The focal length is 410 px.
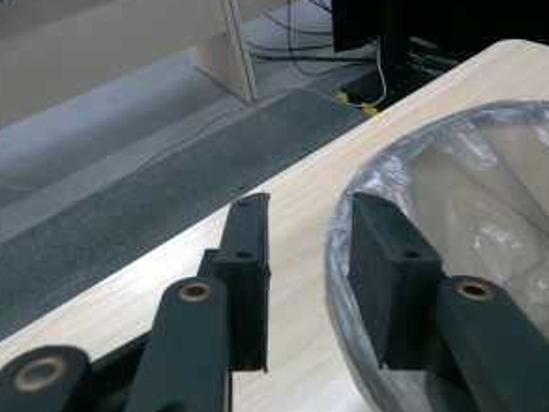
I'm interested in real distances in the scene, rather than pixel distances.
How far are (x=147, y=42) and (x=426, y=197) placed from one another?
1446 mm

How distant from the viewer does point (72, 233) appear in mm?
1378

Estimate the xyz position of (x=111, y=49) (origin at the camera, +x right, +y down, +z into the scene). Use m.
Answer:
(-0.543, -0.522, 1.349)

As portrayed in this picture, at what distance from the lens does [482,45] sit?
129.1cm

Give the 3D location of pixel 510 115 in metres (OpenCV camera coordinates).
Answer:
(0.103, -0.040, 0.175)

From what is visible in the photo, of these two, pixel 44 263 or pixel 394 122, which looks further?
pixel 44 263

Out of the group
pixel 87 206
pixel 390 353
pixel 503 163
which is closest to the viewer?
pixel 390 353

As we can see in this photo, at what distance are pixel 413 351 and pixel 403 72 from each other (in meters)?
1.605

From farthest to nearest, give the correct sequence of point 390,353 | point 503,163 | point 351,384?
point 351,384
point 503,163
point 390,353

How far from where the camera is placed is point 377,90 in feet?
5.245

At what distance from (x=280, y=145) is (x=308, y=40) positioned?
78.6cm

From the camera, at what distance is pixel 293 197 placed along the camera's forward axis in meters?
0.391

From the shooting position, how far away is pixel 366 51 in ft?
6.308

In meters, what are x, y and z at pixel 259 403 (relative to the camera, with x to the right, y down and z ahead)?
(-0.010, 0.128, 0.264)

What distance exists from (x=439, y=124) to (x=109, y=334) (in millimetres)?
282

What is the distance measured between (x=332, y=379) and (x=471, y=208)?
150mm

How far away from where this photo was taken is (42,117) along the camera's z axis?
2.014 m

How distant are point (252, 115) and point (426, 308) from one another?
1684mm

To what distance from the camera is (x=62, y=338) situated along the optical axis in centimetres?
32.5

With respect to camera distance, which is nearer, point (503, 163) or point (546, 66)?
point (503, 163)

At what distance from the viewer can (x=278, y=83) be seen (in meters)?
1.845

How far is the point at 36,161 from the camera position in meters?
1.730

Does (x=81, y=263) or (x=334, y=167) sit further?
(x=81, y=263)
